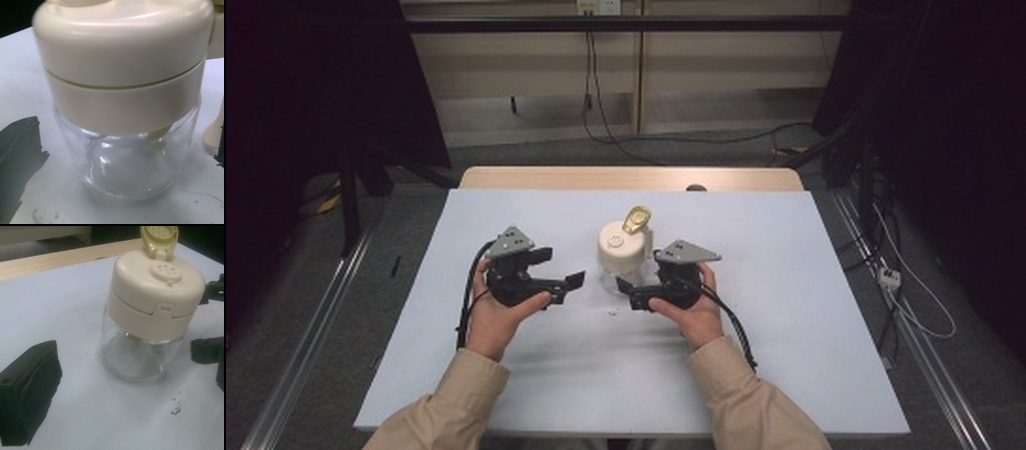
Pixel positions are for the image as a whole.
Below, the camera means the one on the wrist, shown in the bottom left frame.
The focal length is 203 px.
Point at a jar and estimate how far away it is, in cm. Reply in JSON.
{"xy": [147, 324], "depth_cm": 16.0}
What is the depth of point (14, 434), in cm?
6.4
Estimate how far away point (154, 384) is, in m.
0.22
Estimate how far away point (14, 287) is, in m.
0.31
